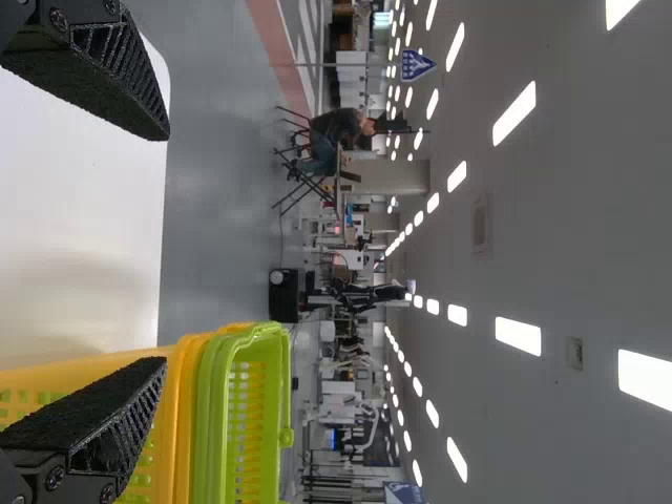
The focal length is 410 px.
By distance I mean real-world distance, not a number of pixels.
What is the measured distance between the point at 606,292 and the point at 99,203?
3227mm

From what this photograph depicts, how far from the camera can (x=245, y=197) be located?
3.58m

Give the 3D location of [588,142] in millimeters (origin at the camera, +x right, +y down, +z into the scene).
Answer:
(1916, -801, 3092)

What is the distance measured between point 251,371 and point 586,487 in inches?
142.65

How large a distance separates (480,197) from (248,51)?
141.26 inches

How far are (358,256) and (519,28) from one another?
4.70 metres

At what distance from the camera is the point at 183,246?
237.8cm

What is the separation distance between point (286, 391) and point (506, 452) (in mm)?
5035

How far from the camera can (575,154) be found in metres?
3.28

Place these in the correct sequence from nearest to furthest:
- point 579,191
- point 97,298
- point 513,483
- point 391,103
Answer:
point 97,298 → point 579,191 → point 513,483 → point 391,103

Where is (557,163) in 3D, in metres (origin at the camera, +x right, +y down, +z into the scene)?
(1.941, -0.743, 3.586)

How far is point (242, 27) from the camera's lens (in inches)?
136.57

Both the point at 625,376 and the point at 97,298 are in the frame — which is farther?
the point at 625,376

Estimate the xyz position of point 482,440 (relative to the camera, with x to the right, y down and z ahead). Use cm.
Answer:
(194.1, 254.0, 539.9)

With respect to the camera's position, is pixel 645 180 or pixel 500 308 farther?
pixel 500 308

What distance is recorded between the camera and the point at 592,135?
3030mm

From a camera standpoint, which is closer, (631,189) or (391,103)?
(631,189)

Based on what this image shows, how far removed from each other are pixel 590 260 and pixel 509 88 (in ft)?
8.28

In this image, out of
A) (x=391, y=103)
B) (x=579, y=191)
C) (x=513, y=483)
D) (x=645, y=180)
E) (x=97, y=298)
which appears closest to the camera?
(x=97, y=298)

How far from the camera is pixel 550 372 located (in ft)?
11.97

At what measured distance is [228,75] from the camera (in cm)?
313.3

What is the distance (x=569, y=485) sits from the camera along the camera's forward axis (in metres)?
3.29

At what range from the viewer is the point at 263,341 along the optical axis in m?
0.51
